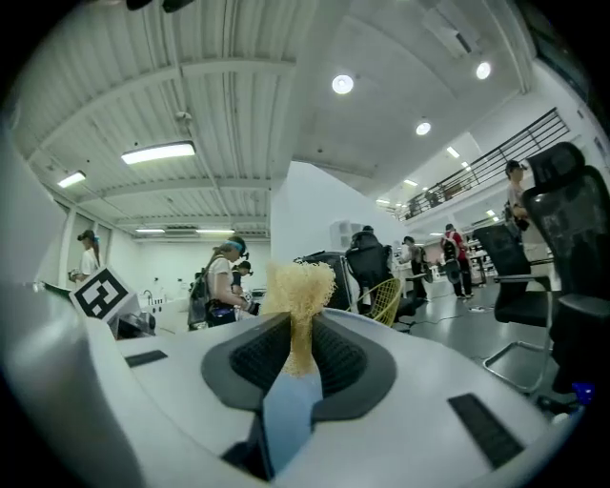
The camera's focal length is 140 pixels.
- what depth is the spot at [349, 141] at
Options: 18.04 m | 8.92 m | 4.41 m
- 4.41 m
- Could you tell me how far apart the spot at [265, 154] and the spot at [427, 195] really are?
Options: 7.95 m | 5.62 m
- 5.62 m
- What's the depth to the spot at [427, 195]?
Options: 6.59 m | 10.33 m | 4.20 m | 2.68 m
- 4.20 m
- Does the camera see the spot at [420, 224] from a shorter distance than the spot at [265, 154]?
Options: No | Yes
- No
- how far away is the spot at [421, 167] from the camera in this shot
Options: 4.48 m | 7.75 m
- 4.48 m
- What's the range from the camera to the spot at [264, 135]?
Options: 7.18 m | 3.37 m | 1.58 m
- 1.58 m
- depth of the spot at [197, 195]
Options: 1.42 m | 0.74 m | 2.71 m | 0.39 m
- 2.71 m
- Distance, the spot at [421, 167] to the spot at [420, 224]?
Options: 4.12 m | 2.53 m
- 2.53 m
